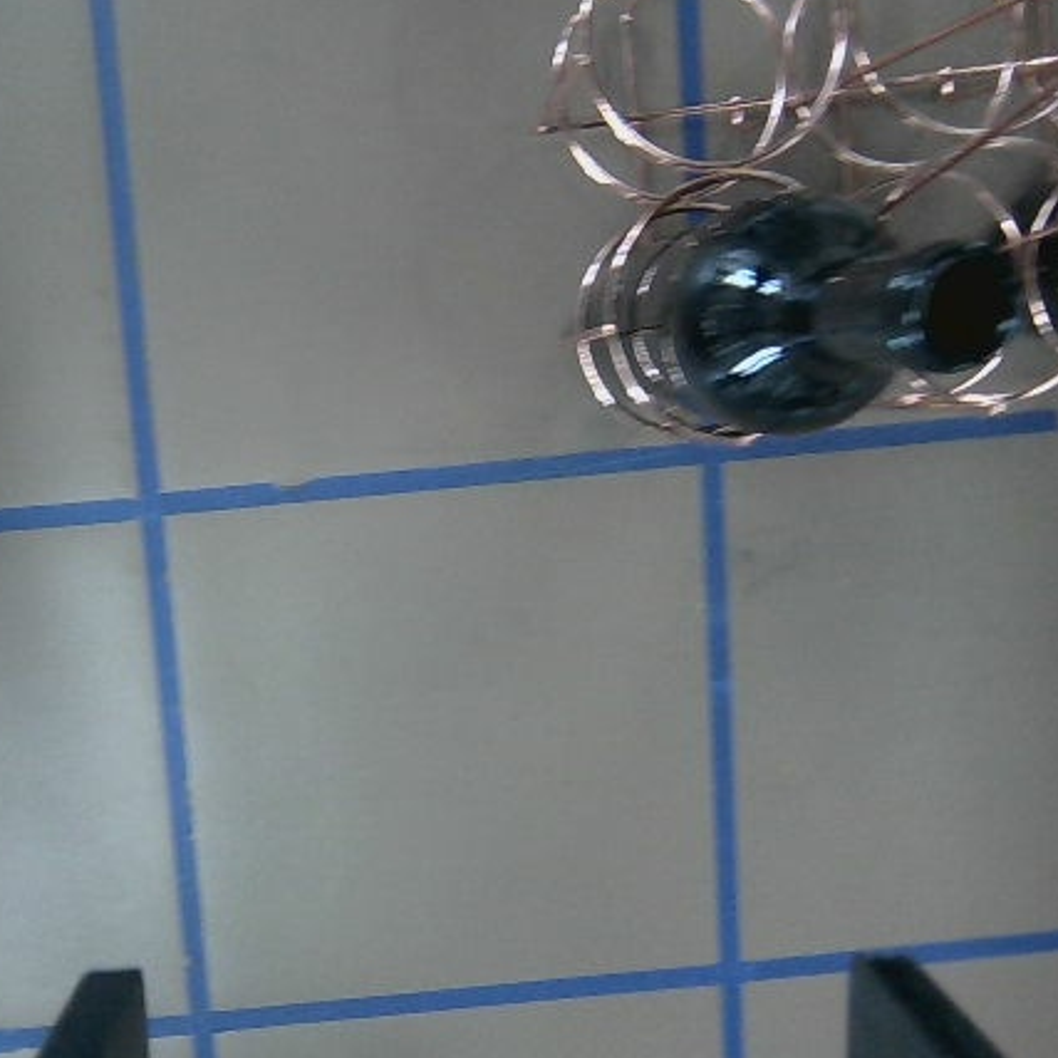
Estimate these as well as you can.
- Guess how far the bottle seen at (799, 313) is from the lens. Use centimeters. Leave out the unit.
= 30.4
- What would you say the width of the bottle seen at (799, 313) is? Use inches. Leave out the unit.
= 2.5
